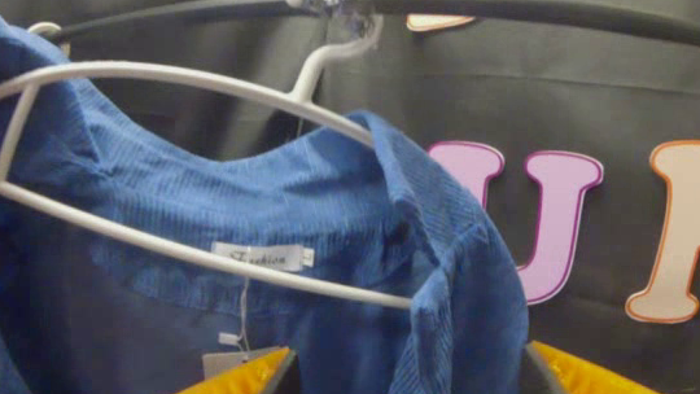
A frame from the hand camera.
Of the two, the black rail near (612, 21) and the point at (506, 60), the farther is the point at (506, 60).
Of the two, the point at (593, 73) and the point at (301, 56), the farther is the point at (301, 56).
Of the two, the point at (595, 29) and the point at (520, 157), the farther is the point at (520, 157).
